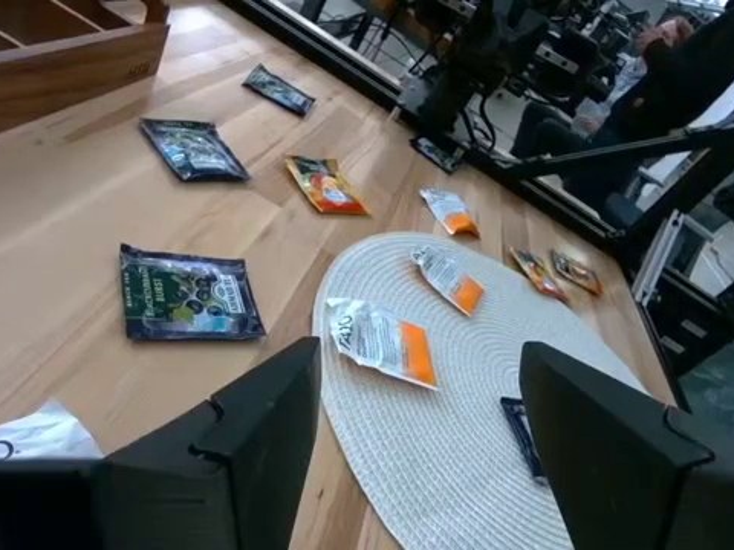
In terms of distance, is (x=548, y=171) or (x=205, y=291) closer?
(x=205, y=291)

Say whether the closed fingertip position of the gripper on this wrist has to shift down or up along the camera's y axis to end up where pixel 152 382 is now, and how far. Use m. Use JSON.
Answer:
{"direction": "down", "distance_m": 0.032}

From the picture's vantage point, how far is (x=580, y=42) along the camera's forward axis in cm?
50.3

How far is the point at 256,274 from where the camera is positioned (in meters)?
0.334

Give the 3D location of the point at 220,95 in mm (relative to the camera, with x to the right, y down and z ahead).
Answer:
(-143, -176, 491)

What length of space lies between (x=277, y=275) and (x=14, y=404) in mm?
169

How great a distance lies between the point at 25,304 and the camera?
0.787ft

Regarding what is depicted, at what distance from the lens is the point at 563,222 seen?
745 mm

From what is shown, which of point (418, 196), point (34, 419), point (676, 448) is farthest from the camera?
point (418, 196)

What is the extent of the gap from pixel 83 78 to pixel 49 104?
0.035 m

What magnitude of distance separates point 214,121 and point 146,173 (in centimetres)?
12.1

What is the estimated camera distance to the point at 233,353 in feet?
0.915

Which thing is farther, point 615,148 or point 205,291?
point 615,148

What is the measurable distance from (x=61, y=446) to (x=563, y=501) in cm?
19.7

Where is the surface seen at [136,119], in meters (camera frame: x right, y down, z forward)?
(-0.179, -0.121, 0.393)

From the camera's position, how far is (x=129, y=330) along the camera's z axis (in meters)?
0.253

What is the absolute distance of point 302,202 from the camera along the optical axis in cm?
42.6

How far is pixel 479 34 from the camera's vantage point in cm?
51.6

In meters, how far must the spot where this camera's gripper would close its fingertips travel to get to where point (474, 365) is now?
0.283

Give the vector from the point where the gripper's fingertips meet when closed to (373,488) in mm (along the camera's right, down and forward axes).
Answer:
(-11, 92, 149)

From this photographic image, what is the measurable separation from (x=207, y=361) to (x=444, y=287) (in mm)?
227

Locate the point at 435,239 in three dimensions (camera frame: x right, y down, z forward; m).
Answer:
(0.069, -0.036, 0.498)

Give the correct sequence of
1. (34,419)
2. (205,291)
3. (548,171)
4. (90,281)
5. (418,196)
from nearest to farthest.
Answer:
(34,419) < (90,281) < (205,291) < (418,196) < (548,171)

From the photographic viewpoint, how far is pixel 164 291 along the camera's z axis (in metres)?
0.282

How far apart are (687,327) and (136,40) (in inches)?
33.20

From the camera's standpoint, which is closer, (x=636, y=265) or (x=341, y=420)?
(x=341, y=420)

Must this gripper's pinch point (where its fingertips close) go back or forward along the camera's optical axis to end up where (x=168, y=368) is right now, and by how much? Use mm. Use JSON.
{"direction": "forward", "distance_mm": 143}
